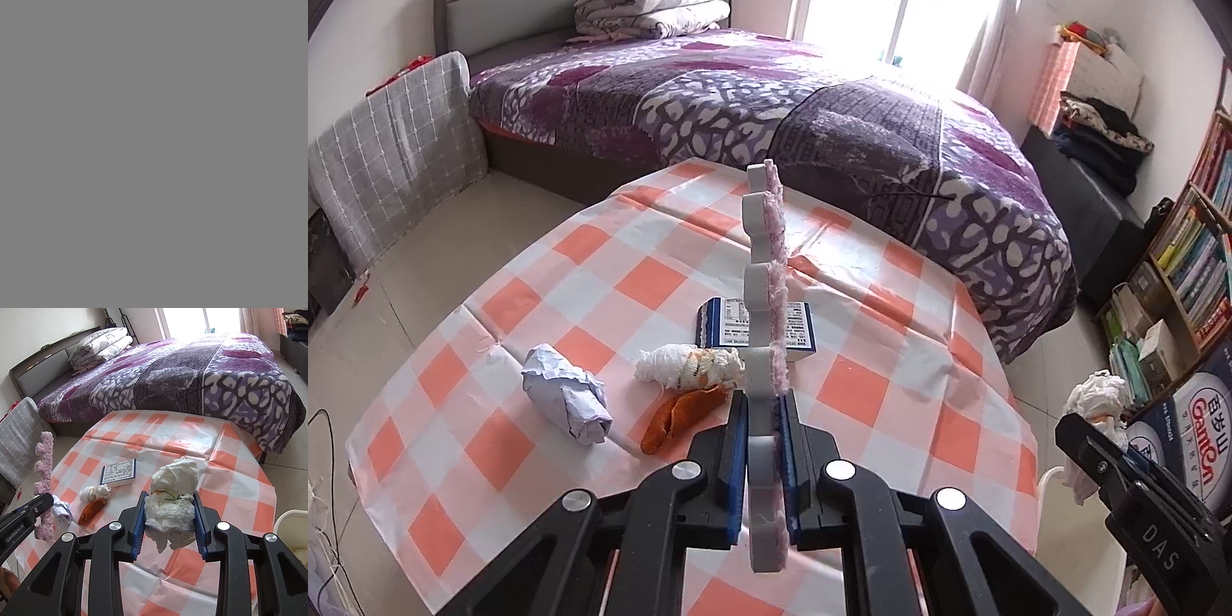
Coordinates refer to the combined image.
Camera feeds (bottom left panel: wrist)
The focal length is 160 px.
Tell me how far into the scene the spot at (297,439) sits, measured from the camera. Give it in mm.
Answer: 554 mm.
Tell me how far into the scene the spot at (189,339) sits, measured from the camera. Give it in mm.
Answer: 1124 mm.
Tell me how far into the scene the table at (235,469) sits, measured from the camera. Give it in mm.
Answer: 303 mm.
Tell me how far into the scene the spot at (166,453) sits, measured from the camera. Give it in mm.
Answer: 371 mm.
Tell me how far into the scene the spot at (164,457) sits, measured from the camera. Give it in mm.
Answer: 366 mm.
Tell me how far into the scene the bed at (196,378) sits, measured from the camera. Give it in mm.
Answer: 439 mm.
